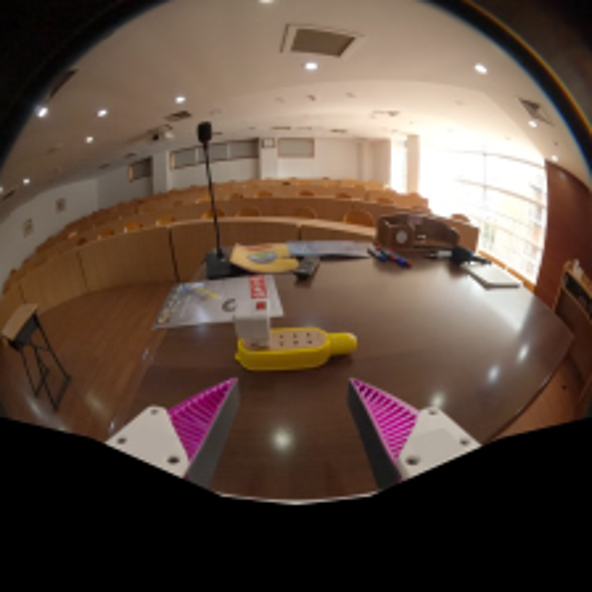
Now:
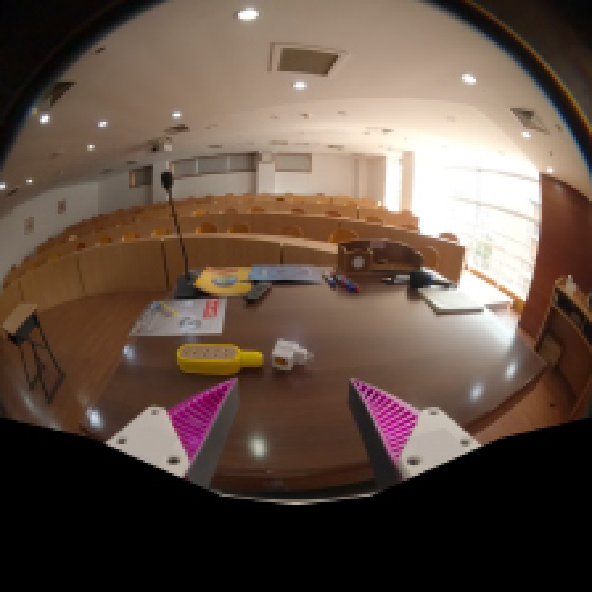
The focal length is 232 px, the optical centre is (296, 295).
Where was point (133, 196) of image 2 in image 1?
[133, 189]
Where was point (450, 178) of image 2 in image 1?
[456, 161]
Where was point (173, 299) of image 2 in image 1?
[204, 281]
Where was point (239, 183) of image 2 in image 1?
[241, 170]
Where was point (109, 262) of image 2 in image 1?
[113, 255]
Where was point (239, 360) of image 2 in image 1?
[329, 346]
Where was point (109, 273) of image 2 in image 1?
[113, 266]
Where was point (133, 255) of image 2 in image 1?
[138, 245]
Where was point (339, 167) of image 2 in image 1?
[343, 151]
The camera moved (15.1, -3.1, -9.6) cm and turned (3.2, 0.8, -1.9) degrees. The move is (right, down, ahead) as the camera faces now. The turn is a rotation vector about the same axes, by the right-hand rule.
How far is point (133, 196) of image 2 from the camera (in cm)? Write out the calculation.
Same point in image 1: (133, 189)
Lens distortion: too large to triangulate
Depth by eye: about 580.0 cm
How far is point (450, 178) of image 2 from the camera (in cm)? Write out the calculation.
Same point in image 1: (456, 161)
Lens distortion: too large to triangulate
Depth by eye: about 410.7 cm
